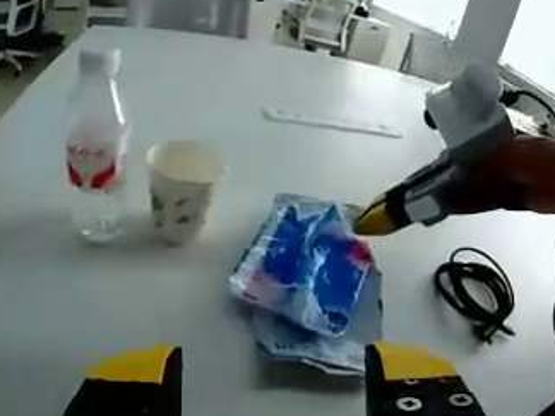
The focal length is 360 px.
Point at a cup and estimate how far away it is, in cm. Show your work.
Pixel: (185, 168)
Edge pixels: (185, 141), (185, 242)
Size in pixels = 242 − 141 = 101 px
Physical size ≈ 9.5 cm
Distance = focal length × physical size ÷ size in pixels = 360 × 9.5 ÷ 101 = 33.9 cm
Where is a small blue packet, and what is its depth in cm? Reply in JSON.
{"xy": [304, 269], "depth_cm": 30.6}
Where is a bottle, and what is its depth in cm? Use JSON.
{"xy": [98, 132], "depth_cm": 25.0}
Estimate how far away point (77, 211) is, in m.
0.292
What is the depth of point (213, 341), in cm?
26.2
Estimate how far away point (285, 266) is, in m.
0.311
